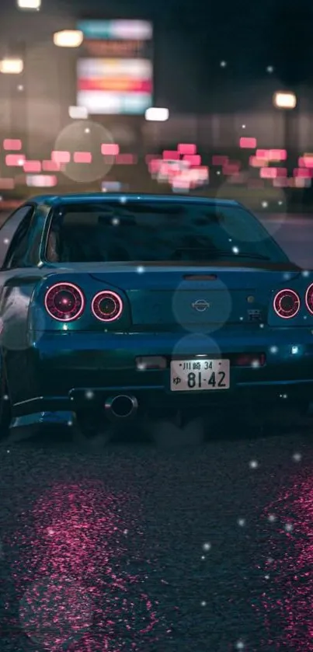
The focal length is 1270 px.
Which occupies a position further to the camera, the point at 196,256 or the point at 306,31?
the point at 306,31

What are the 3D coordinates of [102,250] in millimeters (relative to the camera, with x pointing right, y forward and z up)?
(-321, 7473, 444)

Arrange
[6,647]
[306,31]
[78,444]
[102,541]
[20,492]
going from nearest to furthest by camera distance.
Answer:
[6,647], [102,541], [20,492], [78,444], [306,31]

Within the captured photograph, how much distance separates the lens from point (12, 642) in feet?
12.6

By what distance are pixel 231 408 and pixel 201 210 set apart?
1.50 m

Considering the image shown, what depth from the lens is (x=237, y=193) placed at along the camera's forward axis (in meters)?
78.7

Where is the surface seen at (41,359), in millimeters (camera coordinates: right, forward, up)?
(-612, 6746, -178)

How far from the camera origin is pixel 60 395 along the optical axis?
677cm

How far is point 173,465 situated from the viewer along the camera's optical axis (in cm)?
659

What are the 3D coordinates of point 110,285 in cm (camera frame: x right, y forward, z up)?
(-24, 677, 22)

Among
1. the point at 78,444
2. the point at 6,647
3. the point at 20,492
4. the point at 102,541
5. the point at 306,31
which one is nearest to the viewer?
the point at 6,647

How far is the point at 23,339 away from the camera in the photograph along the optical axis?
688cm

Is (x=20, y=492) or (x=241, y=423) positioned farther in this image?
(x=241, y=423)

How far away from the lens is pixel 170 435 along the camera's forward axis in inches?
290

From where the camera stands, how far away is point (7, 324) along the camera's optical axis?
23.5 feet

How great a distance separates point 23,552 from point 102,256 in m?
2.84

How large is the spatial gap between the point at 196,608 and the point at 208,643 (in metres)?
0.35

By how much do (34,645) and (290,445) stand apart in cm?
352

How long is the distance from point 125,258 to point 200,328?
0.86m

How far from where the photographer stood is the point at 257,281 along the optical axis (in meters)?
6.92

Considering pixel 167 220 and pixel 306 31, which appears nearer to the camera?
pixel 167 220

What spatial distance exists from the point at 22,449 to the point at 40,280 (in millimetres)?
966

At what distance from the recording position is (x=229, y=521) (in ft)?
17.8
